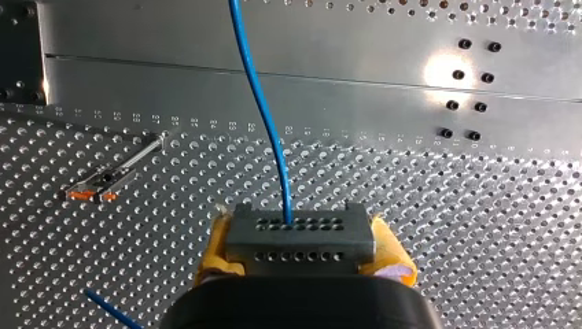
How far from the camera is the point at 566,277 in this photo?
0.498 meters

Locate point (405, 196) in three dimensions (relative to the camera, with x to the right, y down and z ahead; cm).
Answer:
(12.7, 2.3, 46.5)

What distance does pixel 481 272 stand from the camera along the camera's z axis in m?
0.495

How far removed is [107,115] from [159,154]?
65mm

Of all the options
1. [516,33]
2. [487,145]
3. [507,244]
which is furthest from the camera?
[507,244]

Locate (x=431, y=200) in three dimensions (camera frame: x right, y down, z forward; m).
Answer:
(0.156, 0.028, 0.466)

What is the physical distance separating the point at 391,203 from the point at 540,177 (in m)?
0.164

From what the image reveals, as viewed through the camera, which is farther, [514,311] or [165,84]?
[514,311]

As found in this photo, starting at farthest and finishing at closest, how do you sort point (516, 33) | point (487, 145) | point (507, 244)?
point (507, 244), point (487, 145), point (516, 33)

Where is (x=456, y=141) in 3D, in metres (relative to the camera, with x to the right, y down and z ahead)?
(0.175, -0.037, 0.445)

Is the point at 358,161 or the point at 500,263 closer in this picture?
the point at 358,161

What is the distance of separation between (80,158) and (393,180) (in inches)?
13.44

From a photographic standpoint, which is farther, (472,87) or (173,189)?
(173,189)

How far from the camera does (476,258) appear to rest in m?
0.490

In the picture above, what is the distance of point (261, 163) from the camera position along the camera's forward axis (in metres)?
0.450

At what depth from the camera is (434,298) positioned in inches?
19.87

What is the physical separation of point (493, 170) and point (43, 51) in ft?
1.588

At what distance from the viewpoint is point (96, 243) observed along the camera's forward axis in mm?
478

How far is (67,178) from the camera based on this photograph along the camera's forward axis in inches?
17.85

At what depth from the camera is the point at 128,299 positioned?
0.503 metres

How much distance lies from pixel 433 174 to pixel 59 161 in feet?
1.331

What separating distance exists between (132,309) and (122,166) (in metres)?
0.239

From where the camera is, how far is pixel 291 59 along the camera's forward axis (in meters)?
0.417
